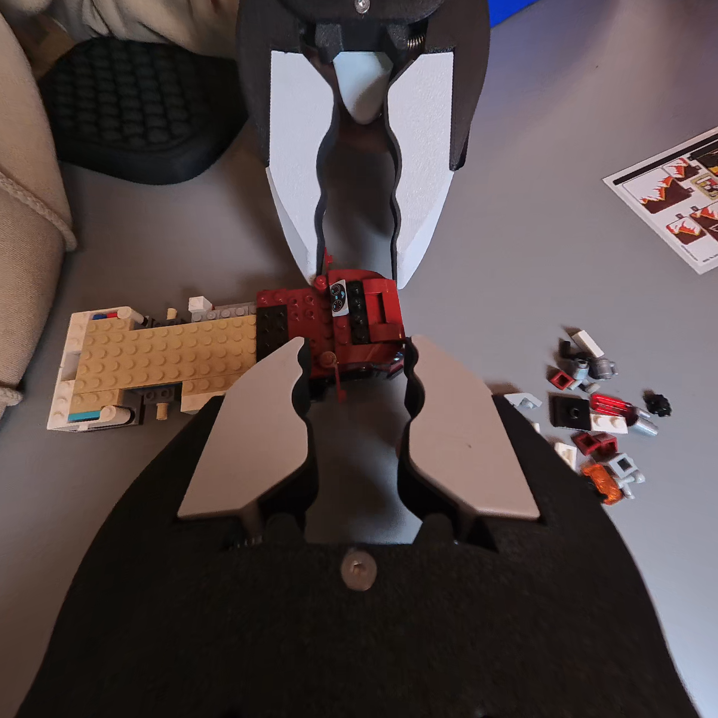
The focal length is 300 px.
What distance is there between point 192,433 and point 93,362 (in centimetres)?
12.5

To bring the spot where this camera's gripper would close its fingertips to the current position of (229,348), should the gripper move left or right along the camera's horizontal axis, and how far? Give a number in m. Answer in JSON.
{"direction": "left", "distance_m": 0.067}

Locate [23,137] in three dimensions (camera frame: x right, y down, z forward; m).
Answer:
(-0.195, -0.129, 0.175)

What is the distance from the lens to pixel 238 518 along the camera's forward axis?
6.2 cm

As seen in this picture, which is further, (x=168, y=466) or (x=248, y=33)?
(x=248, y=33)

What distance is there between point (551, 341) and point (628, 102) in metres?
0.21

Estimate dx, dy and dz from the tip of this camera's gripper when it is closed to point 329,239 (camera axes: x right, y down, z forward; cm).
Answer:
(-1.9, -7.1, 5.5)

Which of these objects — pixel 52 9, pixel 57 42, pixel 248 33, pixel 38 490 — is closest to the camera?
pixel 248 33

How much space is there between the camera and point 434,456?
0.241 ft

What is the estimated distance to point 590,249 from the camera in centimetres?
18.5

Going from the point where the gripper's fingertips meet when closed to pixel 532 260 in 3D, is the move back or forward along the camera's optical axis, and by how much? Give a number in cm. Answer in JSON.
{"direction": "forward", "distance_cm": 4.1}

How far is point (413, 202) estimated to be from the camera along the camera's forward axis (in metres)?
0.14

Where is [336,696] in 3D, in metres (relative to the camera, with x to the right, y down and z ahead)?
(-0.003, 0.042, 0.038)

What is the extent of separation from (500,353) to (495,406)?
9.0cm

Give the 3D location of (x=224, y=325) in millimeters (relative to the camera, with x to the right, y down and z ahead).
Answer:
(-71, -17, 159)

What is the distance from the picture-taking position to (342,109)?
0.16 m

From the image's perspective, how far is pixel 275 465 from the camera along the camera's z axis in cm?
7.1

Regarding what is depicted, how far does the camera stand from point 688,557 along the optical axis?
132 millimetres

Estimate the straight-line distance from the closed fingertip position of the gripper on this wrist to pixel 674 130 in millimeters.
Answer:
278

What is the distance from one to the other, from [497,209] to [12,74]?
0.30m

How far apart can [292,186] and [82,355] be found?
14.0 centimetres

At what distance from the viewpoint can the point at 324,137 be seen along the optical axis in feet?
0.43

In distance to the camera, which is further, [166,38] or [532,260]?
[166,38]

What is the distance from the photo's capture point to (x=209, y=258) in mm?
200

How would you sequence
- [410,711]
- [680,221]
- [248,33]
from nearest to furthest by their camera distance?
[410,711]
[248,33]
[680,221]

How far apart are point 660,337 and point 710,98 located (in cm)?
20.7

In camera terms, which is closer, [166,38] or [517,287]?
[517,287]
